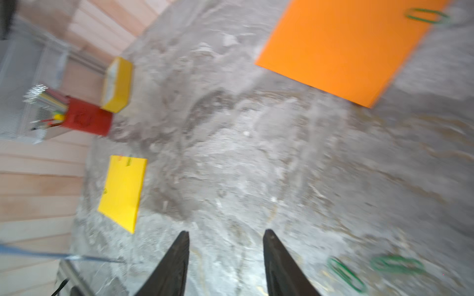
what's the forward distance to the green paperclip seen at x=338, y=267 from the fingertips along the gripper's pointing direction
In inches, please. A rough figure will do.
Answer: Around 1 in
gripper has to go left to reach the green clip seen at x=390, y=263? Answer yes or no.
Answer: No
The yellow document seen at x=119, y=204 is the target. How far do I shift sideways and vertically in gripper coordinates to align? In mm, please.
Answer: 275 mm left, 220 mm down
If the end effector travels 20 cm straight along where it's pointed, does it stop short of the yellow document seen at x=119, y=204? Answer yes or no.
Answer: Yes
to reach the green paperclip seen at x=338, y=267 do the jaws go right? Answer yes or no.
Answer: Yes
